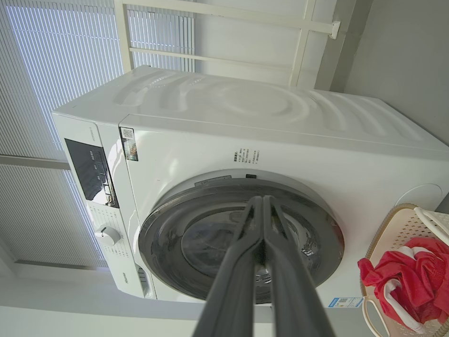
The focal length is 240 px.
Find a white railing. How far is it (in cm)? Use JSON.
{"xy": [303, 24], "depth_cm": 103.4}
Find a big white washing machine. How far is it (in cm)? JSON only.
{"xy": [187, 142], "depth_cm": 42.2}
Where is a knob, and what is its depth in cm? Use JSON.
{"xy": [107, 235], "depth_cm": 55.7}
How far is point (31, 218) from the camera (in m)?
1.663
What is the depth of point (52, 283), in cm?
181.2
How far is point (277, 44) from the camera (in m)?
1.149
